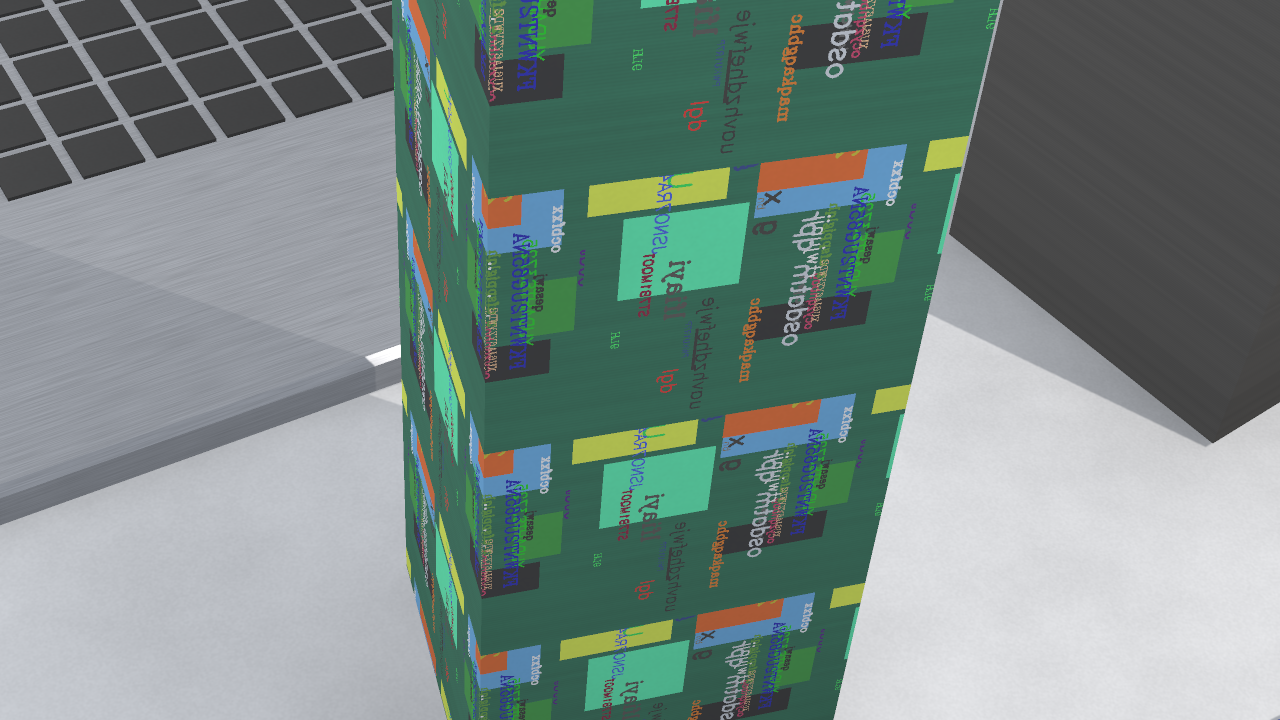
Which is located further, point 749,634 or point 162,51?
point 162,51

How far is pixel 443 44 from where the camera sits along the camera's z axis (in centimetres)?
27.6

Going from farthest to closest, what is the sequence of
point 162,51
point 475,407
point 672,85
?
point 162,51 → point 475,407 → point 672,85

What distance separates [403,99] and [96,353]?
15.2 cm

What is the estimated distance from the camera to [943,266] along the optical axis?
1.639 feet

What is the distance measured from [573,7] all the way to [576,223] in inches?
1.41

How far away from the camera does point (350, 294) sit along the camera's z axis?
45.9cm

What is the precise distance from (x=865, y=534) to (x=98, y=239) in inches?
8.72

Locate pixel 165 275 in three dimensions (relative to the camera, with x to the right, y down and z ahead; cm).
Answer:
(-11.2, -2.0, 46.0)

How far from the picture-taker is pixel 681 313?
28.6 cm

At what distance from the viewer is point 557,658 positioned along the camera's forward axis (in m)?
0.337

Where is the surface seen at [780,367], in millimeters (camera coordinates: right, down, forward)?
(22, 1, 301)

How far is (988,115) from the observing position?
476mm

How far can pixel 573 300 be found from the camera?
0.278 meters

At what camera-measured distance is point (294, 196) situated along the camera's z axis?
484 millimetres

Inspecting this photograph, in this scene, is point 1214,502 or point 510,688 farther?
point 1214,502

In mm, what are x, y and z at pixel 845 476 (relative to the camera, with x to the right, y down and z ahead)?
(34, 19, 324)

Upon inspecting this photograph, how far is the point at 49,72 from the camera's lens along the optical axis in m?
0.511

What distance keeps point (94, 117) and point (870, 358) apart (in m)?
0.269

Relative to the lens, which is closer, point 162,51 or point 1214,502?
point 1214,502

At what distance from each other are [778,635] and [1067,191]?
163mm

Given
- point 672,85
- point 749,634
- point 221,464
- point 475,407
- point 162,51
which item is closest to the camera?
point 672,85

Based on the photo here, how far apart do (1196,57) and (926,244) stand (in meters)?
0.153
